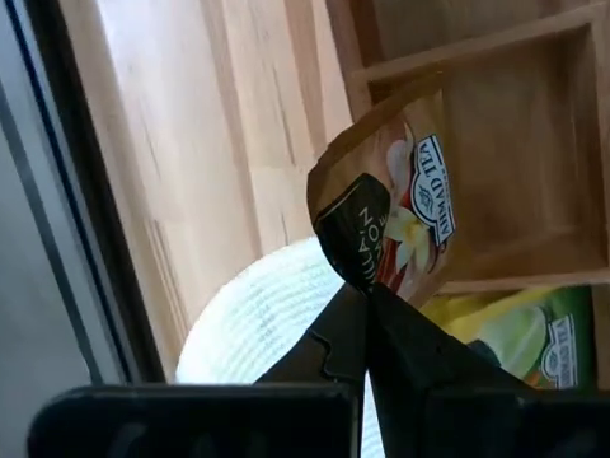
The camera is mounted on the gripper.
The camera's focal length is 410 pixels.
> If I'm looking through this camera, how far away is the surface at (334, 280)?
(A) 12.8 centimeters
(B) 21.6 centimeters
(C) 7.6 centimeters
(B)
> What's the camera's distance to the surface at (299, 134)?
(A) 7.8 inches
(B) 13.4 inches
(A)
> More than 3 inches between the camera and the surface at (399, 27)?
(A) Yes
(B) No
(A)
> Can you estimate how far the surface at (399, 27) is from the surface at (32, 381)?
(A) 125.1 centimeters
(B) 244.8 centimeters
(B)
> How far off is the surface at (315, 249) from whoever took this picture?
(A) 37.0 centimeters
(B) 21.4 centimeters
(B)
